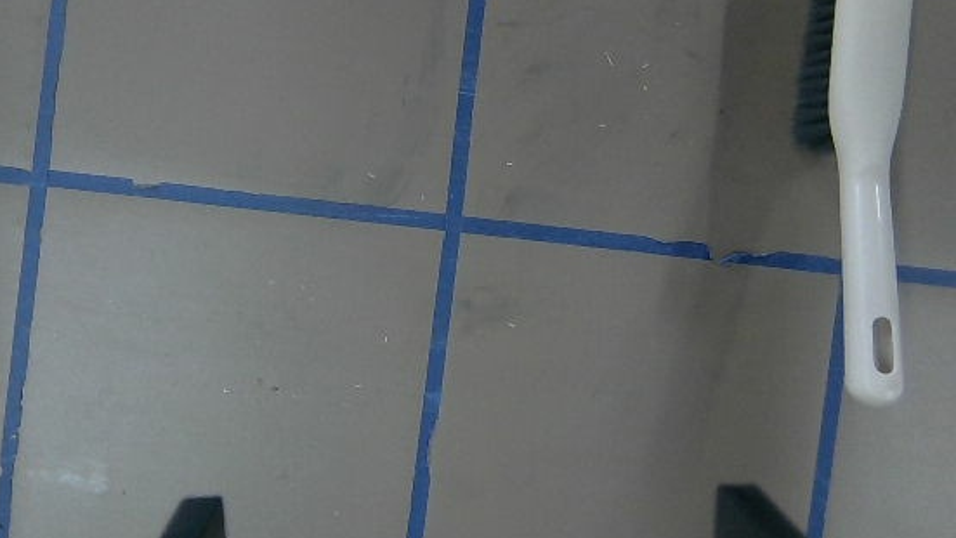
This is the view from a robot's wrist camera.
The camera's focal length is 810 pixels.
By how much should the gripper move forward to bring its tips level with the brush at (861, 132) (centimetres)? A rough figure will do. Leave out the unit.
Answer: 27
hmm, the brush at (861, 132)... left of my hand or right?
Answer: right
